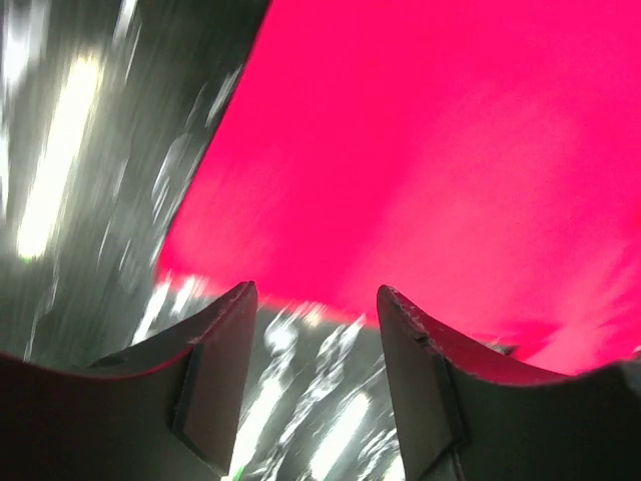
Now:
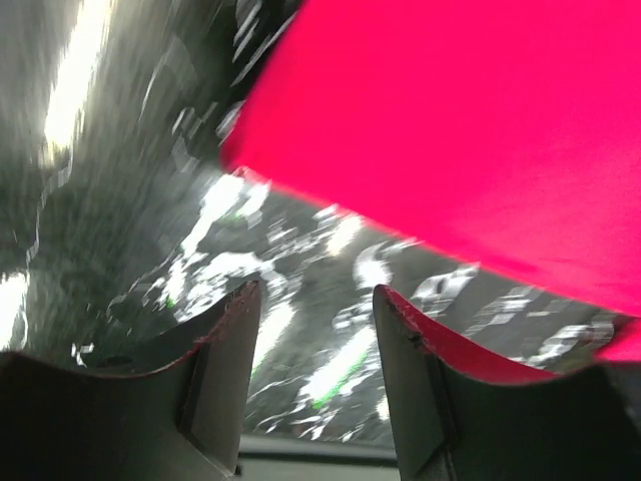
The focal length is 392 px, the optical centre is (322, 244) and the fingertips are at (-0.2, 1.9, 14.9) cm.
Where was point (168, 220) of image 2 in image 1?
[121, 323]
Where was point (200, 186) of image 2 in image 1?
[140, 300]
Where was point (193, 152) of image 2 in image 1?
[134, 276]
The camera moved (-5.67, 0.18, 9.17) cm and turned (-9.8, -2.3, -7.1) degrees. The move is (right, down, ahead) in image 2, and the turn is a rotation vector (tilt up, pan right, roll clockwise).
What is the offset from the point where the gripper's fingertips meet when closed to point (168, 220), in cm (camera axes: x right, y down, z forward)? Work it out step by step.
In image 1: (121, 323)
Lens distortion: small, but the parallax is too slight for a reliable depth
Depth by eye ≈ 17.9 cm
Right of the camera = (x - centre x) * depth / focal length = (168 - 322) * 17.9 / 392 = -7.0 cm
Down from the camera = (y - centre y) * depth / focal length = (220 - 244) * 17.9 / 392 = -1.1 cm
From the fingertips = (right, down, depth) - fingertips = (-7.0, -1.1, 17.9) - (-0.2, 1.9, 14.9) = (-6.8, -3.0, 3.0) cm
If I closed now, would that point be between the fingertips? no
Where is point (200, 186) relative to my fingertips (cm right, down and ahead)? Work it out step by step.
In image 1: (140, 300)
Lens distortion: small
Without the rotation = (140, 300) rotated by (9.8, 2.3, 7.1) degrees = (158, 211)
Shift in x = 158 - 200 = -42 px
Pixels from centre = 158 - 322 = -164 px
Depth = (focal length * move right - pixels from centre * move ahead) / shift = (392 * (-5.67) - (-164) * 9.17) / (-42) = (-2222.64 - (-1503.88)) / (-42) = -718.76 / (-42) = 17.1 cm
Right of the camera = (x - centre x) * depth / focal length = (200 - 322) * 17.1 / 392 = -5.3 cm
Down from the camera = (y - centre y) * depth / focal length = (186 - 244) * 17.1 / 392 = -2.5 cm
From the fingertips = (right, down, depth) - fingertips = (-5.3, -2.5, 17.1) - (-0.2, 1.9, 14.9) = (-5.1, -4.4, 2.2) cm
If I closed now, would that point be between the fingertips? no
